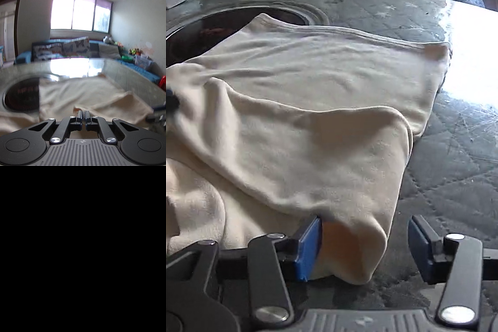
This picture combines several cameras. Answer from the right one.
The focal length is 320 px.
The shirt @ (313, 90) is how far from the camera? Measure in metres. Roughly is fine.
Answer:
0.29 metres
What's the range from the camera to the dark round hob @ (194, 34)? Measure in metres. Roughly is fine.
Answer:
0.43 metres
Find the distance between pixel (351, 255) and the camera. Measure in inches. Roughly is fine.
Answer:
7 inches
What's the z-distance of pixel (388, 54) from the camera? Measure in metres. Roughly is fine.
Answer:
0.35 metres
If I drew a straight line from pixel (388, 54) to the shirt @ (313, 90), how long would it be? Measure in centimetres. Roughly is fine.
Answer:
12 centimetres
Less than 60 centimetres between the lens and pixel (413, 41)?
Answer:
yes
